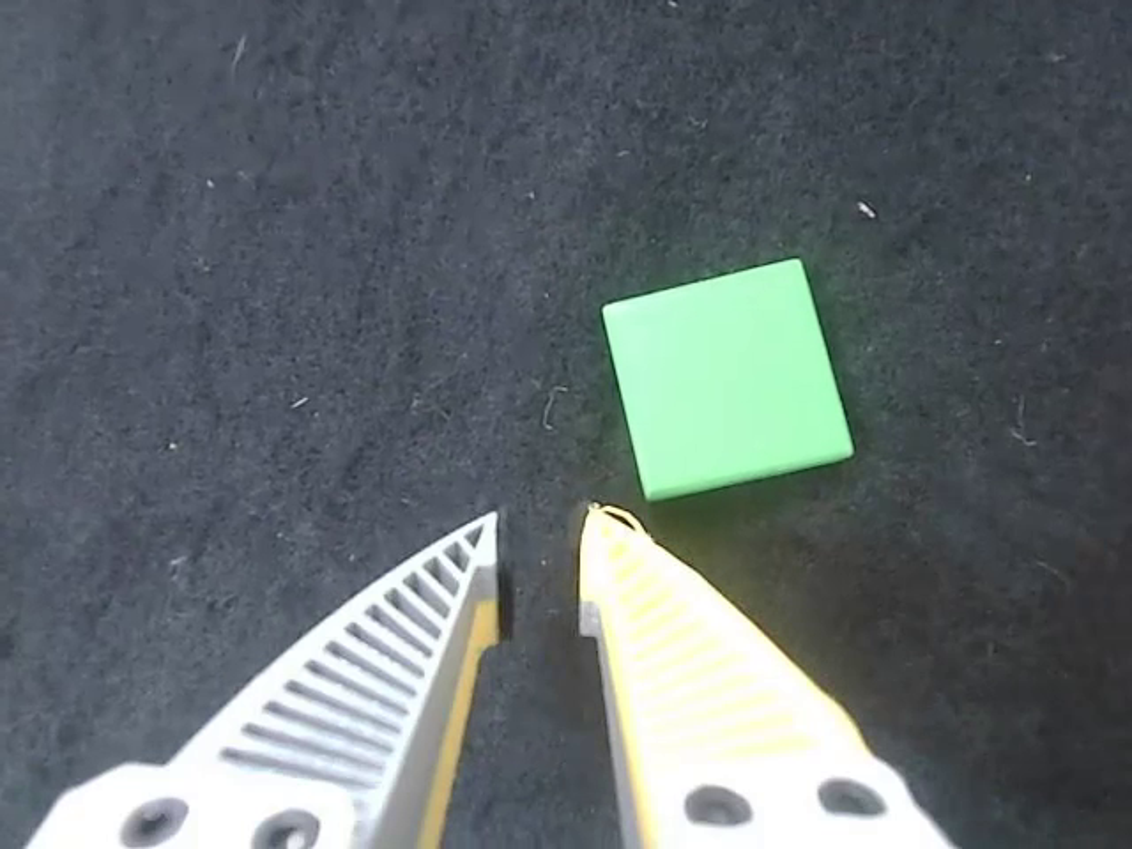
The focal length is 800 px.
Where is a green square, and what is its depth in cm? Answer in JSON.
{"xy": [726, 375], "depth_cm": 13.6}
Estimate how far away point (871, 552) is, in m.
0.136
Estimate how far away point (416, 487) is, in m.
0.149
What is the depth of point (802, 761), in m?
0.080
